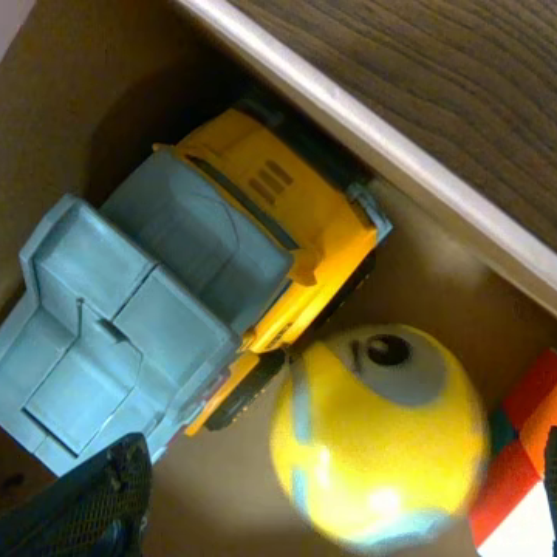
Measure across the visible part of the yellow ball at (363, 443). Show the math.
Real size ≈ 5.4 cm
Endpoints: (278, 472), (480, 404)
Size in pixels = √((480 - 278)² + (472 - 404)²) = 213 px
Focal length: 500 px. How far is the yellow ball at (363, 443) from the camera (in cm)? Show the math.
Distance from the camera = focal length · real size / size in pixels = 500 · 5.4 / 213 = 12.7 cm
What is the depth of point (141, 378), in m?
0.108
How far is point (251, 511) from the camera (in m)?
0.185
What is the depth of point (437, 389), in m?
0.123
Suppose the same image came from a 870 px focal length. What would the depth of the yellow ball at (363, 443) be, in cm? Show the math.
Distance from the camera = focal length · real size / size in pixels = 870 · 5.4 / 213 = 22.1 cm
